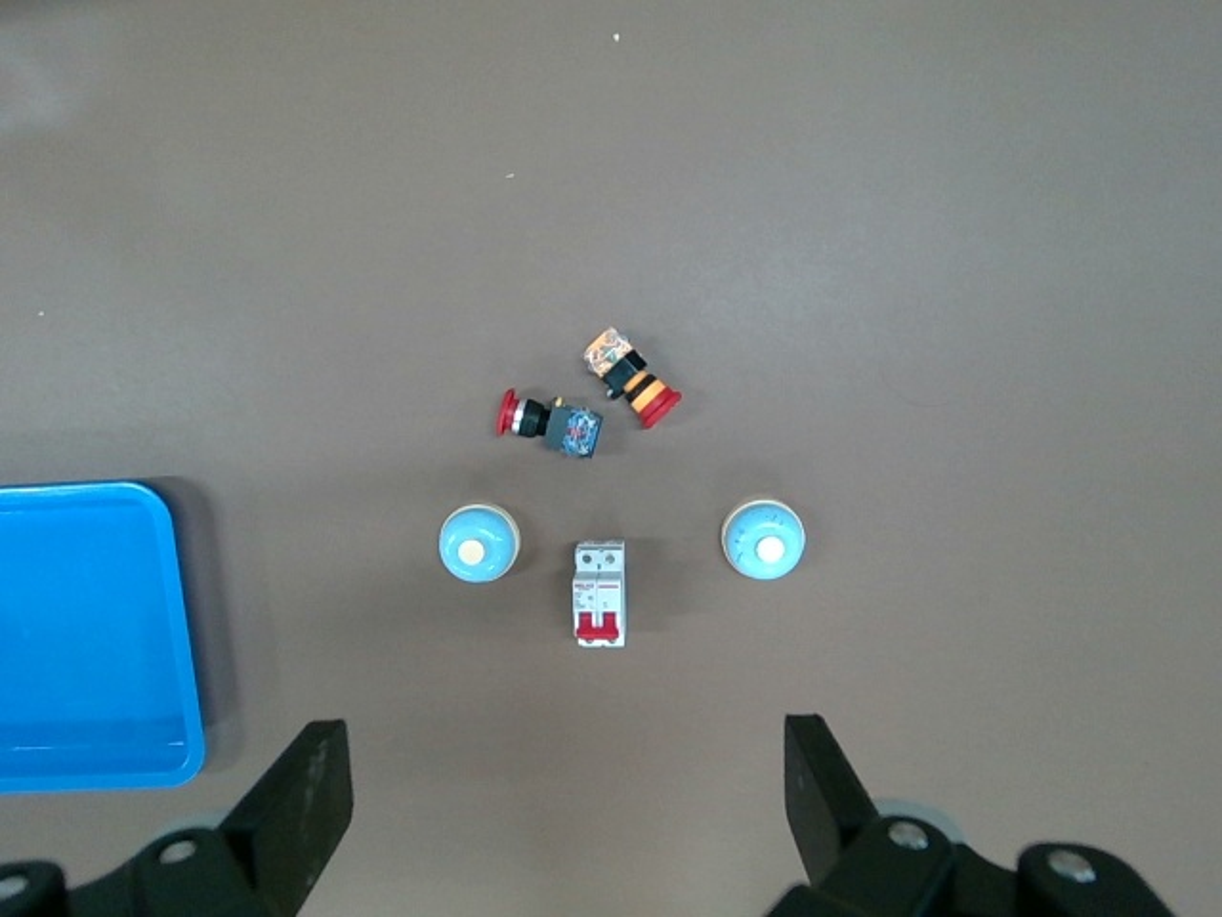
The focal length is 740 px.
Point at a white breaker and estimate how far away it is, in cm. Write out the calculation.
Position in the image: (600, 591)
Edges: (599, 541), (599, 646)
Size in the image = 646 - 541 = 105 px
Real size ≈ 7.8 cm
Distance from the camera = focal length · real size / size in the image = 740 · 7.8 / 105 = 55.0 cm
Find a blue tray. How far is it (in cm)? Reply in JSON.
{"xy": [100, 698], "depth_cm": 64.2}
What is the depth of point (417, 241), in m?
0.575
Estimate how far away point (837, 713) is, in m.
0.607
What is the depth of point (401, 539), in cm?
61.1
